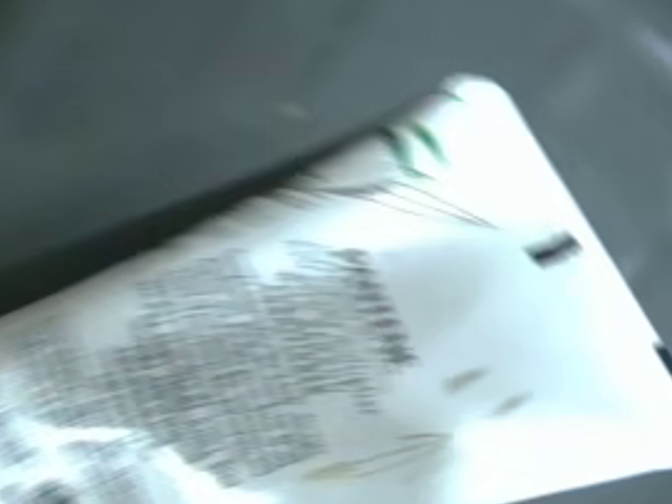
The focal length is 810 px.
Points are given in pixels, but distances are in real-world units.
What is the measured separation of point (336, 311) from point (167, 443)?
37 millimetres

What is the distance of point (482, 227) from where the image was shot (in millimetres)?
151

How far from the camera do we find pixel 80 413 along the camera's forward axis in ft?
0.423

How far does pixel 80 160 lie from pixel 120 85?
0.054 ft

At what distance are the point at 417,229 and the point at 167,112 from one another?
0.054 m

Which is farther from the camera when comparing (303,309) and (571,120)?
(571,120)

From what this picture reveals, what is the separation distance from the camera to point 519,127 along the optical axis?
0.155 m

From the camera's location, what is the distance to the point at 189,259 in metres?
0.141

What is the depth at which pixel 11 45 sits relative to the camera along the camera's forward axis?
153mm

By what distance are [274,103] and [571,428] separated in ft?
0.264

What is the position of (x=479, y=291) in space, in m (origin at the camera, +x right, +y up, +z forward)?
(0.025, -0.007, 0.147)

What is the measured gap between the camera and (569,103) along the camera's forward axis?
0.161m

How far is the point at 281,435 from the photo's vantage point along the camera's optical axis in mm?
133

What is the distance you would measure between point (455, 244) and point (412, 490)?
4.4cm

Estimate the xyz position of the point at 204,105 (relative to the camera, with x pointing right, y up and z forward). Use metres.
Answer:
(-0.026, 0.028, 0.158)

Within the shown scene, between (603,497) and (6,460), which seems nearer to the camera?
(6,460)

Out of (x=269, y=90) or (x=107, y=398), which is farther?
(x=269, y=90)

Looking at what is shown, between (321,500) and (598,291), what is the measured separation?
62 mm

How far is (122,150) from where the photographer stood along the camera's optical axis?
15.7cm

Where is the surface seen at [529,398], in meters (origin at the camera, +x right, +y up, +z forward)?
(0.033, -0.025, 0.143)

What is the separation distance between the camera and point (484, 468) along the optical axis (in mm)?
141
